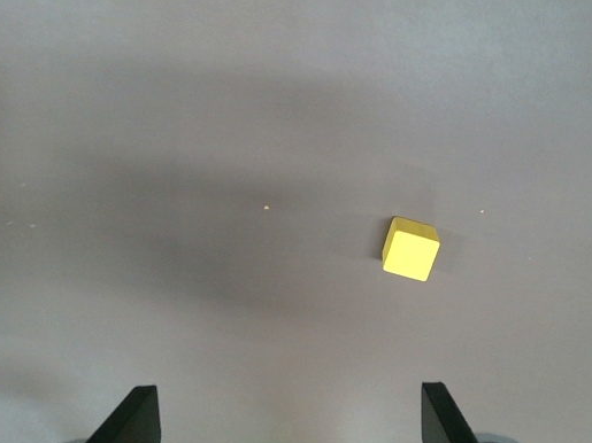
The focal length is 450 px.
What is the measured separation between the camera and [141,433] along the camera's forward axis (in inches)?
5.40

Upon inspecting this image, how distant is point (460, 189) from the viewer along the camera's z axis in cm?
48.8

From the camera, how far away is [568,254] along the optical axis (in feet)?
1.605

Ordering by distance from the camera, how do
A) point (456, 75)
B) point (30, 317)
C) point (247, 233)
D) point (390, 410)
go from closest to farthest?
point (456, 75) < point (247, 233) < point (390, 410) < point (30, 317)

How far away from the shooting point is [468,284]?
20.61 inches

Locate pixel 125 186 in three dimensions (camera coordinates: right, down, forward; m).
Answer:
(-0.209, -0.043, 0.561)

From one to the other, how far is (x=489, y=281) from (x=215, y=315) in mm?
353

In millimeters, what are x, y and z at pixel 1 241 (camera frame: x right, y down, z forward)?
(-400, 28, 622)

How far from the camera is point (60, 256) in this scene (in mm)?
614

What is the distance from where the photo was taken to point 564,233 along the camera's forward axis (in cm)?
48.2

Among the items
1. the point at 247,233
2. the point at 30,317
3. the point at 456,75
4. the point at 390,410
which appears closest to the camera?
the point at 456,75

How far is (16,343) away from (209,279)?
34.2 centimetres

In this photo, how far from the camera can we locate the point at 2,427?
75.4 cm

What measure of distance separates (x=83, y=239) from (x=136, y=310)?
11.8 centimetres

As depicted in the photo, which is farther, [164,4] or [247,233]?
[247,233]

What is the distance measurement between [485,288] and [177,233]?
38.6 cm

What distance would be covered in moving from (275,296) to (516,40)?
1.303 ft

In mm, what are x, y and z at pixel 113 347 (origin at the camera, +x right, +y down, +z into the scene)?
(-264, 183, 653)

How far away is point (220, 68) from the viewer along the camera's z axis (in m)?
0.491

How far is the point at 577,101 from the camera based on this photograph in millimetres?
436

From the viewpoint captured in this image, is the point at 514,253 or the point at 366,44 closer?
the point at 366,44

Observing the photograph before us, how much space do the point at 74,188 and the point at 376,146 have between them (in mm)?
380

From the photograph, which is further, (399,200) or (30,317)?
(30,317)
